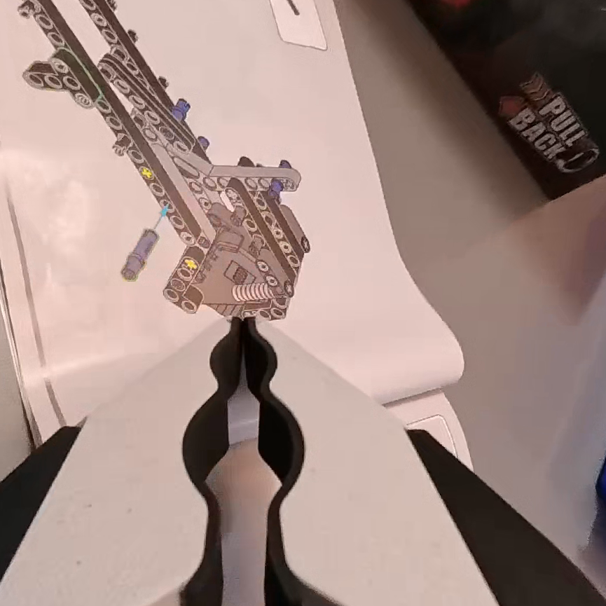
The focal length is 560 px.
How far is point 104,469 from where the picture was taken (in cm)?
8.1

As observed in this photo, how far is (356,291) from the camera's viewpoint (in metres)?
0.186

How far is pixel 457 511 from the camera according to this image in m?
0.079

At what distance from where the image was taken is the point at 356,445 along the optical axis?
0.090 m

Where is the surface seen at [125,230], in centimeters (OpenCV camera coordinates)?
(-4.7, -1.8, 14.7)

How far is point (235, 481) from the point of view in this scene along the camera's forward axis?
141mm

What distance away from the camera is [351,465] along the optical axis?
86 millimetres

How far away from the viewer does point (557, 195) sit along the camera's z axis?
10.20 inches

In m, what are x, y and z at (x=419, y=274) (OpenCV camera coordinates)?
(0.039, -0.008, 0.205)

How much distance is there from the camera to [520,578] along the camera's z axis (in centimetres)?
7.0

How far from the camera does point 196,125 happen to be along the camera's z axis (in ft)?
0.559
